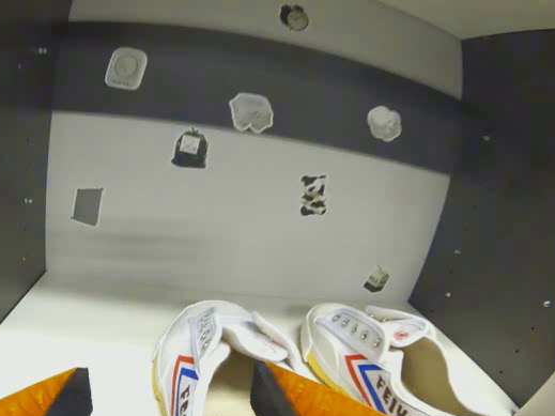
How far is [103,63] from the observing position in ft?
0.967

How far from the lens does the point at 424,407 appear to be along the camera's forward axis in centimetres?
16.5

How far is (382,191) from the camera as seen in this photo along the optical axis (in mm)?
430

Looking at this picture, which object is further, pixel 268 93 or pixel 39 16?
pixel 268 93

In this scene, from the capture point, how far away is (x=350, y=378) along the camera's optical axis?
230mm

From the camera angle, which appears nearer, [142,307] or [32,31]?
[32,31]

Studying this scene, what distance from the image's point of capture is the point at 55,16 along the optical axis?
237 mm

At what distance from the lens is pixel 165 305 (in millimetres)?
355

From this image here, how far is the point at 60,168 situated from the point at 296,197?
273mm

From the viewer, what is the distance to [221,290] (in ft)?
1.379

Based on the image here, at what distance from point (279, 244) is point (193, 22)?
1.000ft

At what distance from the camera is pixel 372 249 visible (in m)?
0.454

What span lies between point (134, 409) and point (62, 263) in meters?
0.252

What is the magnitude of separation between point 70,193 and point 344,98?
33.9cm

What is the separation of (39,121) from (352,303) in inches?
18.69

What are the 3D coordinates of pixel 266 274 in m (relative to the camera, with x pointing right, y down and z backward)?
(-0.011, 0.094, -0.427)

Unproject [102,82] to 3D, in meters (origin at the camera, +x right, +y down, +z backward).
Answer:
(-0.173, -0.153, -0.301)

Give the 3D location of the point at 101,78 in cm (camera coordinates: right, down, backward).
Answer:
(-17.3, -15.9, -29.9)

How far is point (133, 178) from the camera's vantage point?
1.128 feet

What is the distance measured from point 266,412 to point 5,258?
0.874 feet
